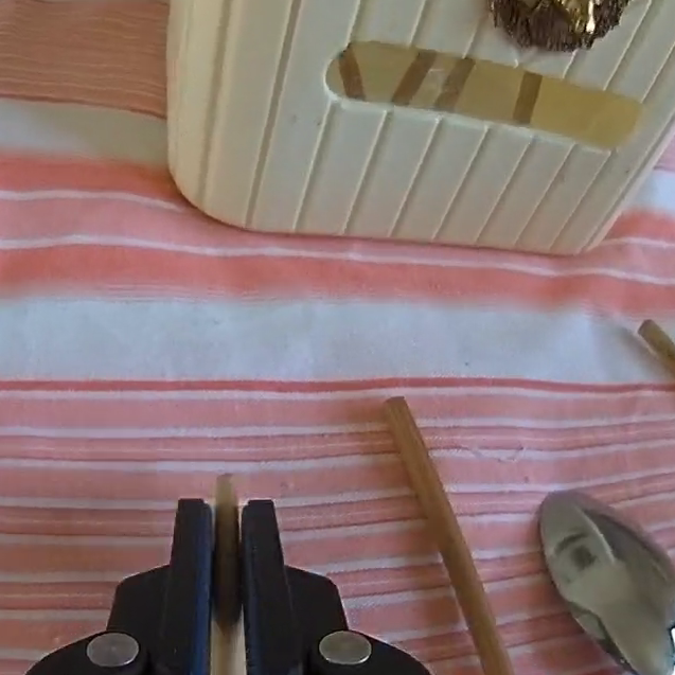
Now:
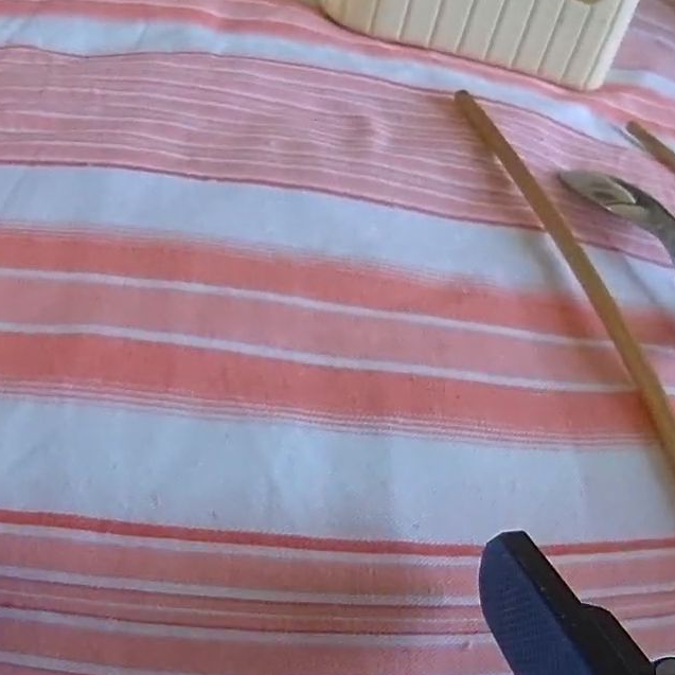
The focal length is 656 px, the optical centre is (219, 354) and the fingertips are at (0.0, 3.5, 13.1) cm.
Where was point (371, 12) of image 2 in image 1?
[246, 200]
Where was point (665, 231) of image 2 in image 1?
[669, 629]
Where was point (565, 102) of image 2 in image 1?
[556, 309]
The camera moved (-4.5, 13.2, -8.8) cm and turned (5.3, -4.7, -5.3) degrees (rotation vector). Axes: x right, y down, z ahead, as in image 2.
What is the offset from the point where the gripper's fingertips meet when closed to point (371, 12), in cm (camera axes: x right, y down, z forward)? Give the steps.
In image 1: (246, 200)
Lens distortion: too large to triangulate
Depth ≈ 26.6 cm
Right of the camera ≈ 7.0 cm
Down from the camera ≈ -15.7 cm
From the fingertips = (right, down, depth) - fingertips = (7.0, -15.7, 26.6) - (0.0, 3.5, 13.1) = (7.0, -19.2, 13.5) cm
Between the fingers? no
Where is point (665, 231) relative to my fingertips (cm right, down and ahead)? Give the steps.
In image 1: (669, 629)
Lens distortion: too large to triangulate
Depth ≈ 18.9 cm
Right of the camera ≈ 15.7 cm
Down from the camera ≈ -4.3 cm
From the fingertips = (right, down, depth) - fingertips = (15.7, -4.3, 18.9) - (0.0, 3.5, 13.1) = (15.7, -7.8, 5.8) cm
Between the fingers? no
